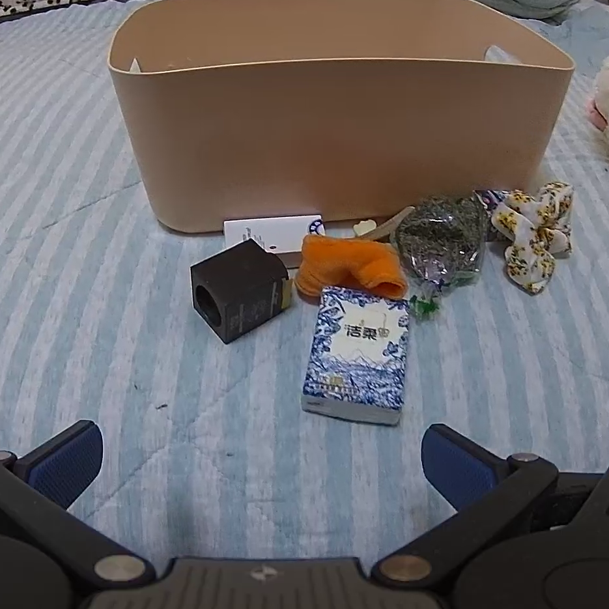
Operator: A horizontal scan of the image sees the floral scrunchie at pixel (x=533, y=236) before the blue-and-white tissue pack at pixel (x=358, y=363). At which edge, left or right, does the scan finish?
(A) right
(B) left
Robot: B
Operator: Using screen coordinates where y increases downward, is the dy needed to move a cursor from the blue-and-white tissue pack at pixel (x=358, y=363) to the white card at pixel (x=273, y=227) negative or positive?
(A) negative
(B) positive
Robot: A
